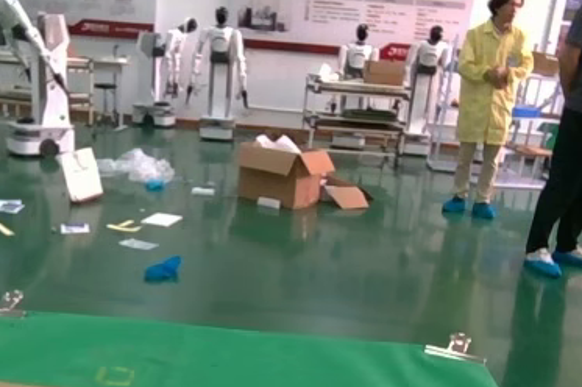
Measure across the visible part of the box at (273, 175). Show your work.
Physical size ~ 61.9 cm
Endpoints: (238, 173), (321, 180)
Apparent size = sqrt((321 - 238)**2 + (180 - 173)**2) = 83 px
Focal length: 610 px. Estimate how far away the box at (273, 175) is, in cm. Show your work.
Distance from the camera = focal length * physical size / apparent size = 610 * 61.9 / 83 = 454.9 cm
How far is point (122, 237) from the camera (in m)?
3.59
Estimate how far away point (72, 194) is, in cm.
421.4
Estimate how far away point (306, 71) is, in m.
6.59
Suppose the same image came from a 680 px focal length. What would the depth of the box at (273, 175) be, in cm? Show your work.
Distance from the camera = focal length * physical size / apparent size = 680 * 61.9 / 83 = 507.1 cm
